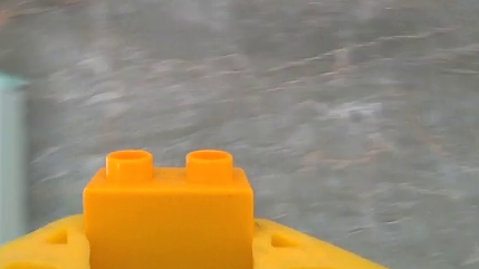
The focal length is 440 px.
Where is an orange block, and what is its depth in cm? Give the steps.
Position in the image: (169, 230)
Endpoints: (90, 249), (250, 249)
Span in the image = 250 − 90 = 160 px
Real span ≈ 2.9 cm
Depth = focal length × real span / span in the image = 440 × 2.9 / 160 = 8.0 cm
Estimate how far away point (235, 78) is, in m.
0.24
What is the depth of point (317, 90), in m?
0.23
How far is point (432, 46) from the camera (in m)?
0.23
